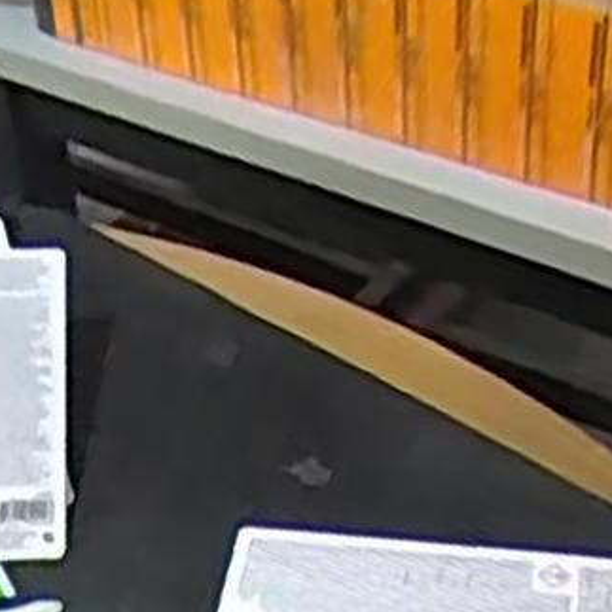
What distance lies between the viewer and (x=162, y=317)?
799 millimetres

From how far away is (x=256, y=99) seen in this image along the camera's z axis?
0.945m

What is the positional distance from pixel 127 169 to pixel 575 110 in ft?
1.068

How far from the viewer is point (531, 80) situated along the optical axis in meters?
0.808

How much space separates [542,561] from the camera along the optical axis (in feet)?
2.078

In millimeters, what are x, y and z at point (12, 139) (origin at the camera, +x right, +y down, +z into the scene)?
(-209, -119, 1075)

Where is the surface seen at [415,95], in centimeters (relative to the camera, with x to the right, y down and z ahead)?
(6.1, -11.7, 86.2)

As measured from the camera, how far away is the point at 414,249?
3.033 feet

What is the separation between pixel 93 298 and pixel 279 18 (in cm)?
21.1

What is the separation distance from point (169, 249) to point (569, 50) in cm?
23.6

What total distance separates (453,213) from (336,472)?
0.225m

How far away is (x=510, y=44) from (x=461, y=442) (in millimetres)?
226

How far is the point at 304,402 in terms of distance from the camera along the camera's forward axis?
2.448ft

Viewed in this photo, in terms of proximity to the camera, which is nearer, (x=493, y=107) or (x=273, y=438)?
(x=273, y=438)

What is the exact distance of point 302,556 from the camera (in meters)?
0.643

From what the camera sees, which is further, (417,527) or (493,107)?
(493,107)

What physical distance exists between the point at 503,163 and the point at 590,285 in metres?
0.082

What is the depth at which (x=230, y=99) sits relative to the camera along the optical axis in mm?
945

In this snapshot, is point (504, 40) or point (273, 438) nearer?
point (273, 438)

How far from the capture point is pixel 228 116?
0.931 meters

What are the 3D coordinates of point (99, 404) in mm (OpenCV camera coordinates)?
(-100, 48, 731)
